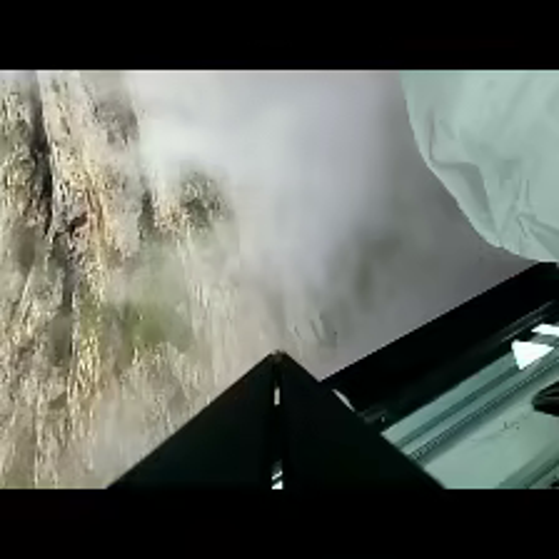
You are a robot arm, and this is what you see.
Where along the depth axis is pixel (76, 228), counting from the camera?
394 mm
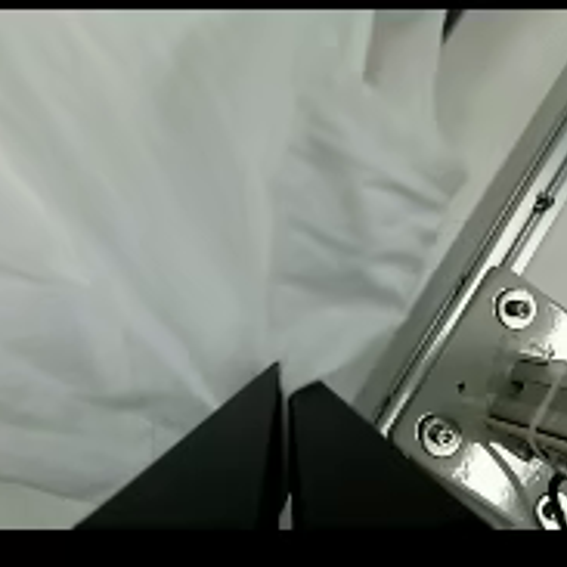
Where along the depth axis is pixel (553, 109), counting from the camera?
381 mm
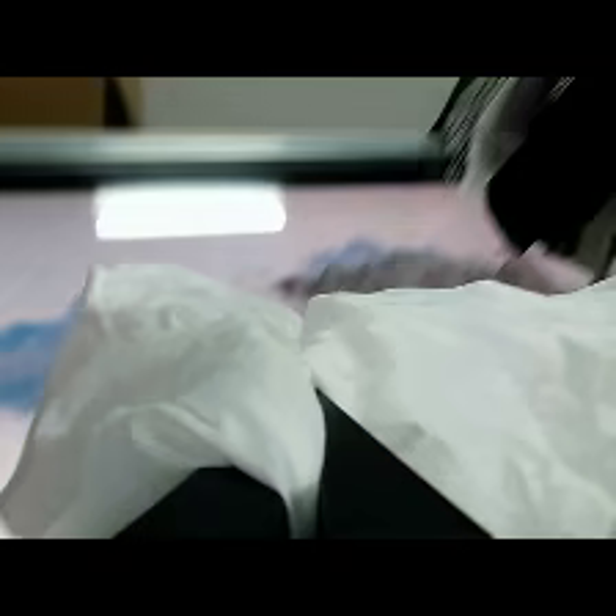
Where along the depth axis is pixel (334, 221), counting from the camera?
1036 mm
